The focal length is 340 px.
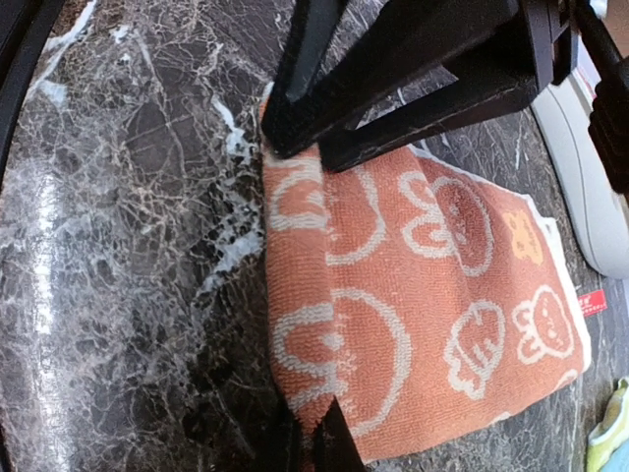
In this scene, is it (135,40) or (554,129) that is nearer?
(135,40)

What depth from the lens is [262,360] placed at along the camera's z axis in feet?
0.336

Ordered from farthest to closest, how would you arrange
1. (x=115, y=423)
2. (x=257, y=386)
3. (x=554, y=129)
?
(x=554, y=129), (x=257, y=386), (x=115, y=423)

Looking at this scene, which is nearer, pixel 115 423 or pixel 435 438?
pixel 115 423

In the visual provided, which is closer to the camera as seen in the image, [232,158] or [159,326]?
[159,326]

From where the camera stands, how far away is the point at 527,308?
15.6cm

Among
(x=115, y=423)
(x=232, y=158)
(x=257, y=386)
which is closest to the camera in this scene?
(x=115, y=423)

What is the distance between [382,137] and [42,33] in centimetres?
14.6

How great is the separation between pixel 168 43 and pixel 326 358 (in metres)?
0.137

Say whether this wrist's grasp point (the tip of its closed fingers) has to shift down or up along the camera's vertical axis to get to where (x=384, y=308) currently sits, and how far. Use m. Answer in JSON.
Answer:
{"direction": "up", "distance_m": 0.027}

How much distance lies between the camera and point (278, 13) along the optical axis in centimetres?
16.0

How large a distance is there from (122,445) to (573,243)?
1.275ft

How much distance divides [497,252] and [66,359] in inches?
7.44

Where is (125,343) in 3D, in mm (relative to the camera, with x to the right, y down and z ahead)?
(-52, 31, 84)

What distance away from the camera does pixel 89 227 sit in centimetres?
8.9

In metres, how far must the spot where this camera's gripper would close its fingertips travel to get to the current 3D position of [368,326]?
0.033

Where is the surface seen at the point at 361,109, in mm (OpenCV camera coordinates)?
(14, -33, 82)

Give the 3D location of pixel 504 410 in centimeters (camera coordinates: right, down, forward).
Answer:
(9.5, 8.2, 12.6)

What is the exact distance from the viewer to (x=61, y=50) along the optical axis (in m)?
0.097

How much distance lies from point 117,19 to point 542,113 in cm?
41.1

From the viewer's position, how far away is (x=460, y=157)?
0.196 meters

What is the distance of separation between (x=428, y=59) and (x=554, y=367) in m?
0.186

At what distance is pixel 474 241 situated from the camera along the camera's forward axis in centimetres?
15.0

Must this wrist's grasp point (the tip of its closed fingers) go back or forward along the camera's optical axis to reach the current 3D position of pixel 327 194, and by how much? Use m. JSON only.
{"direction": "forward", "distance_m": 0.025}

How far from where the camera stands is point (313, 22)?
0.086 meters

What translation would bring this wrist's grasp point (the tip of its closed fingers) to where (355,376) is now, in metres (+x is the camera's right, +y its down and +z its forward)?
(0.015, -0.008, 0.006)

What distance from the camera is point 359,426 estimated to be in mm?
94
